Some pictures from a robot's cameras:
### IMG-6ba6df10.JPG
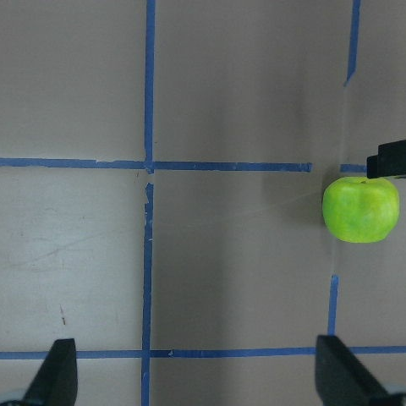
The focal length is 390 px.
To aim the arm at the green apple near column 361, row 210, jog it 0.196 metres to the right and 0.022 metres up.
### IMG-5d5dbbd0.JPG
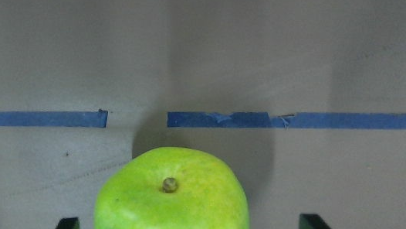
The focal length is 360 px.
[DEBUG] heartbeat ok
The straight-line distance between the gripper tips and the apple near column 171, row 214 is 0.008 metres.
